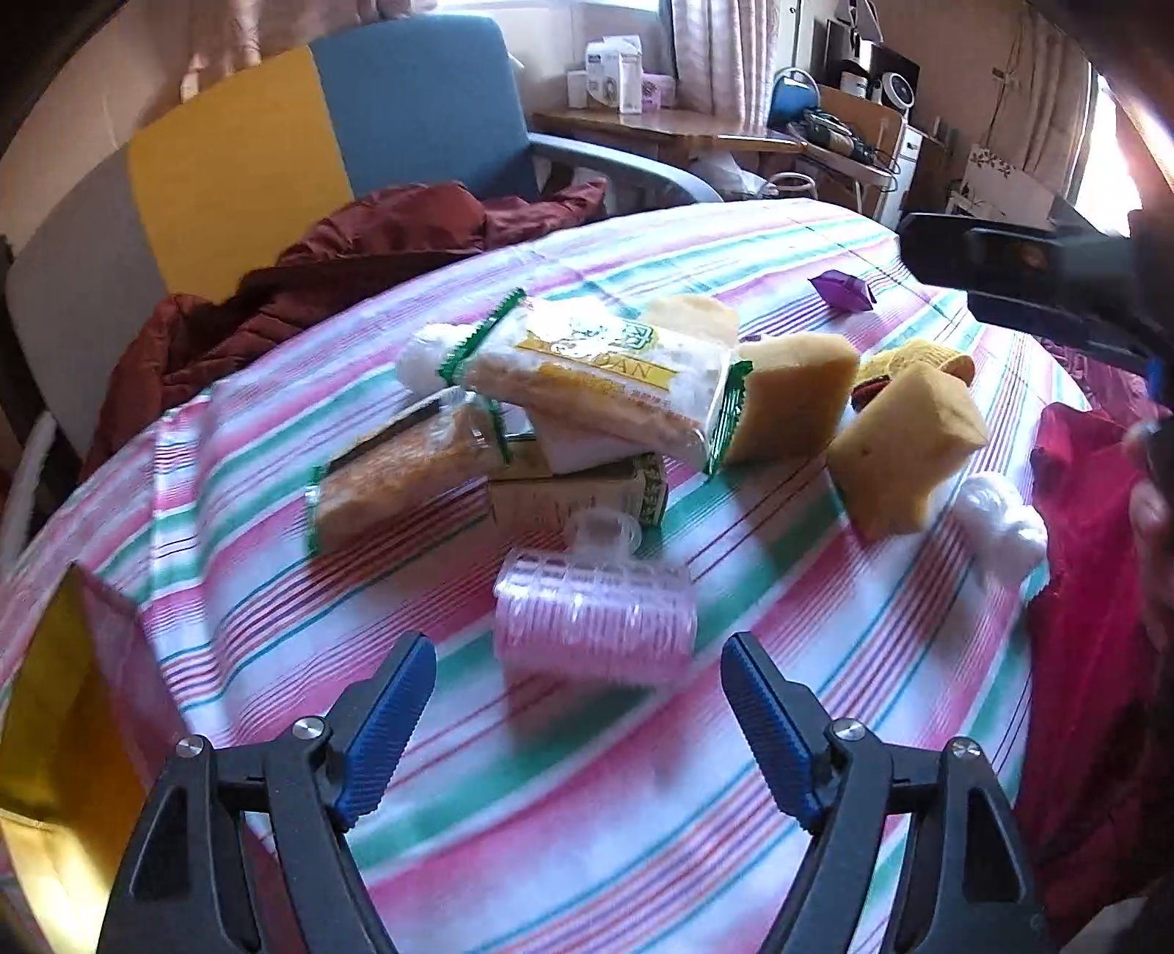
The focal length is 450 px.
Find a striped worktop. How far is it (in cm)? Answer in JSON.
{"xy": [513, 843], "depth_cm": 12.2}
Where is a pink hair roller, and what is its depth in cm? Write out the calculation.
Position in the image: (593, 621)
Endpoints: (494, 583), (696, 604)
Size in pixels = √((696 - 494)² + (604 - 583)²) = 203 px
True size ≈ 6.6 cm
Depth = focal length · true size / size in pixels = 450 · 6.6 / 203 = 14.6 cm
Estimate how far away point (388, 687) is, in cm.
8.9
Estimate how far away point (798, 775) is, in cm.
6.5
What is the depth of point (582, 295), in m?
0.298
